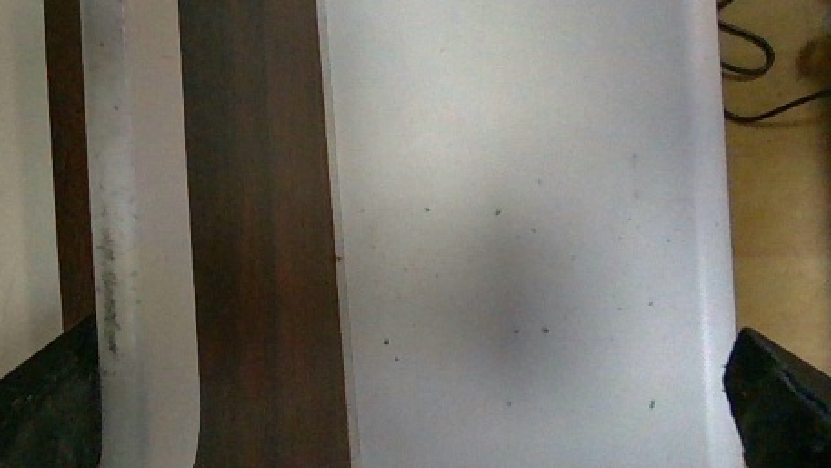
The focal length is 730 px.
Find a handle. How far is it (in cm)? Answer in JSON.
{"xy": [135, 226], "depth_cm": 9.0}
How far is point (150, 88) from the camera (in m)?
0.094
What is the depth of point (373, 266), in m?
0.257
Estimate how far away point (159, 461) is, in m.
0.091
